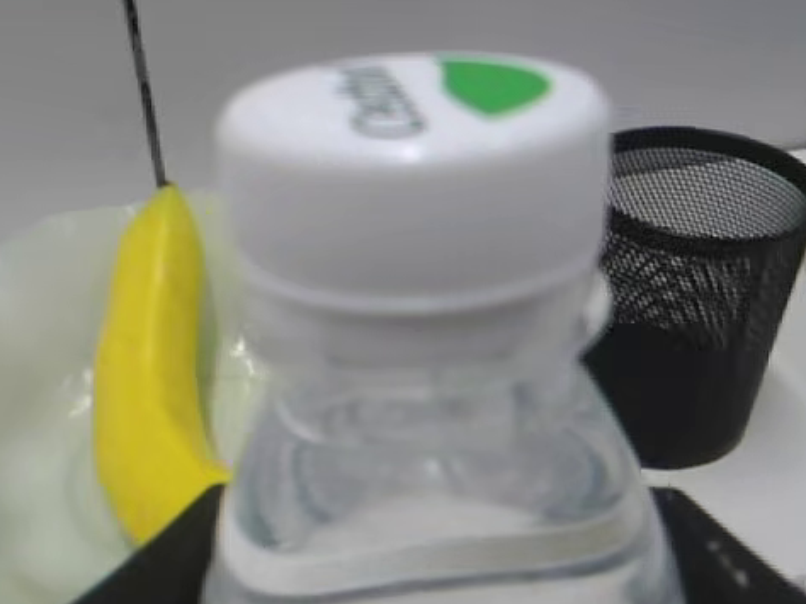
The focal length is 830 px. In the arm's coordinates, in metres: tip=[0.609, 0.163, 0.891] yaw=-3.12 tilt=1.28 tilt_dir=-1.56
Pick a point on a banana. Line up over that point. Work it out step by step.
Banana: at (157, 461)
Going straight down, the gripper lands: below the image
Offset right in the image ≈ -0.082 m
Offset up in the image ≈ 0.105 m
Image right, in the arm's axes = (cos(yaw), sin(yaw)) = (cos(-3.12), sin(-3.12)) = (-1.000, -0.022)
Image up, in the arm's axes = (-sin(yaw), cos(yaw)) = (0.022, -1.000)
Move = offset right * image right + offset up * image up = -0.082 * (-1.000, -0.022) + 0.105 * (0.022, -1.000) = (0.084, -0.103) m
Goal = tip + move = (0.609, 0.163) + (0.084, -0.103) = (0.693, 0.060) m
Length of the move = sqrt(0.084^2 + (-0.103)^2) = 0.133 m
Lined up to begin with (within 0.02 m)? 0.133 >= 0.02, so no
